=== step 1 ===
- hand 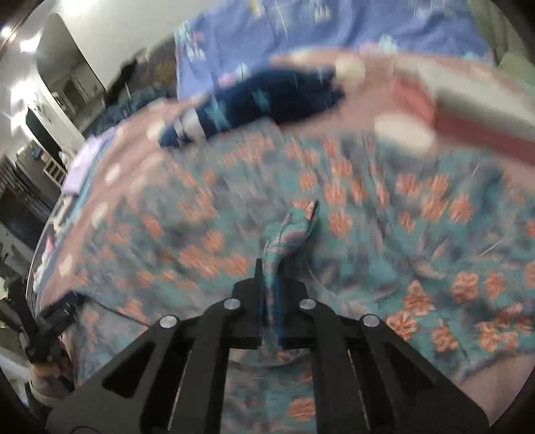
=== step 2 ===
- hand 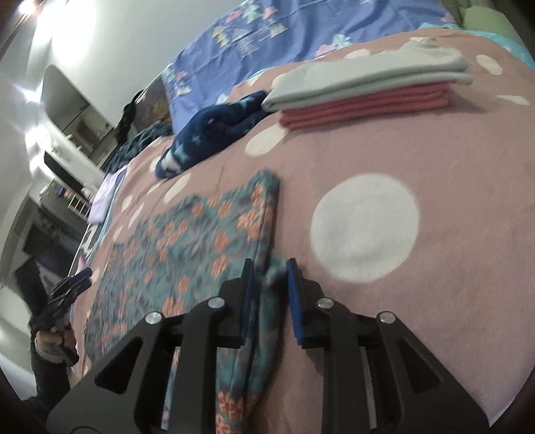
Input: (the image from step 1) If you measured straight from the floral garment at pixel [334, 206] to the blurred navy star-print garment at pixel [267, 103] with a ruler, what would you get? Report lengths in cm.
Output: 17.1 centimetres.
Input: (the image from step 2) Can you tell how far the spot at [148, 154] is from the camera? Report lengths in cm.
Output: 73.9 centimetres.
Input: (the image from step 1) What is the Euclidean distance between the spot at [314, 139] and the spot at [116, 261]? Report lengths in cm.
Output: 26.4 centimetres.
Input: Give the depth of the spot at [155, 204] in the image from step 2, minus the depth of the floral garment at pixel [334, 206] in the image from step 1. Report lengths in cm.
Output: 24.3 centimetres.
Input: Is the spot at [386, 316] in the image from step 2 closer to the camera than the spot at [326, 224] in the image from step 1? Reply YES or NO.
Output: YES.
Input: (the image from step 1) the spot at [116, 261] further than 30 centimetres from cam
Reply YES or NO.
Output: NO.
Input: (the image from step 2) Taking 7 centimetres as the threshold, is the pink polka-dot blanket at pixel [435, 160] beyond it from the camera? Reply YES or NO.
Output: YES.
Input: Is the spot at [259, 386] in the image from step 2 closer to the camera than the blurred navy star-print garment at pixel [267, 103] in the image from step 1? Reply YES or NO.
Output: YES.
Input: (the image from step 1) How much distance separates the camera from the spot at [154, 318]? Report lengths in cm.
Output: 13.6 centimetres.
